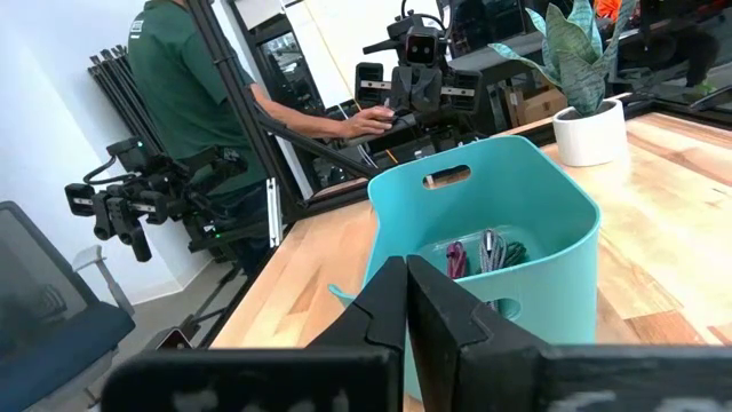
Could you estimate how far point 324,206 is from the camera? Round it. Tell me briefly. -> Its depth is about 81 cm.
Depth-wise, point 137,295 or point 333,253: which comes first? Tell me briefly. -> Looks like point 333,253.
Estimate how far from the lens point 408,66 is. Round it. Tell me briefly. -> Maybe 55 cm.
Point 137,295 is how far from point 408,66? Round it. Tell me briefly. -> Straight line: 330 cm.
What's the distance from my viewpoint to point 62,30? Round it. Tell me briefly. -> Roughly 251 cm from the viewpoint.
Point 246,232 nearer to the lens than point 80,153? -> Yes.
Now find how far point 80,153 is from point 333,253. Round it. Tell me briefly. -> 283 cm
